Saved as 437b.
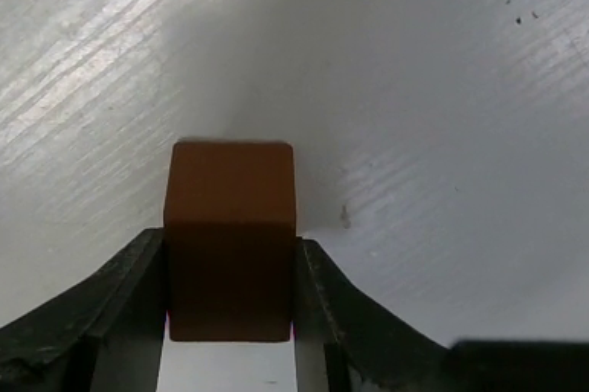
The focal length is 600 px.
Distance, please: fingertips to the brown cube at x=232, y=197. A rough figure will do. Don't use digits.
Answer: Two centimetres
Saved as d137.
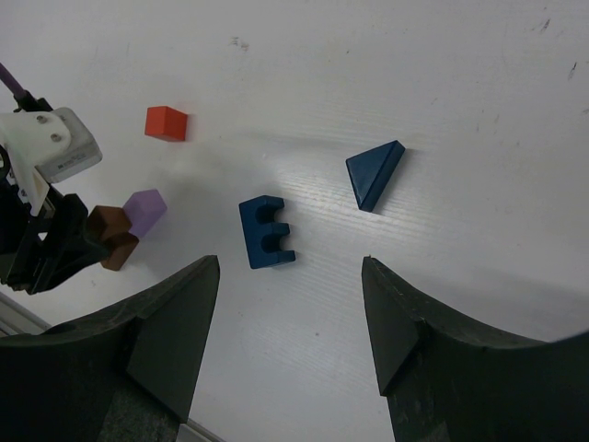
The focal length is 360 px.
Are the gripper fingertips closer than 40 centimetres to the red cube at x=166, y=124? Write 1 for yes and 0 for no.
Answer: 1
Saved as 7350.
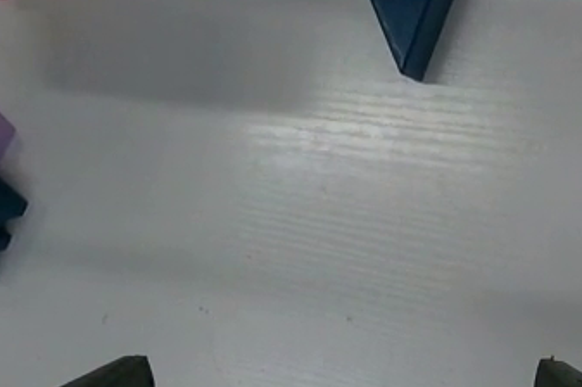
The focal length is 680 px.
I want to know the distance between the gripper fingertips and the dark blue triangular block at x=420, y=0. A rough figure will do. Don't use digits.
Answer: Seventeen centimetres
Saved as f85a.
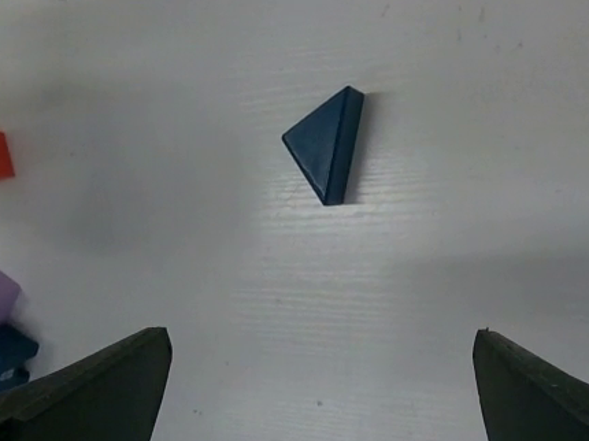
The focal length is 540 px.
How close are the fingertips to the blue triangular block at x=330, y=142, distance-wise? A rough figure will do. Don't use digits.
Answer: Thirteen centimetres
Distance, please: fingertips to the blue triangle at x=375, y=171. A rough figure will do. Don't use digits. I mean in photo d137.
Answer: Fourteen centimetres
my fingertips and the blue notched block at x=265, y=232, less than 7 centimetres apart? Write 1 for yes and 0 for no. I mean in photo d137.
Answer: 0
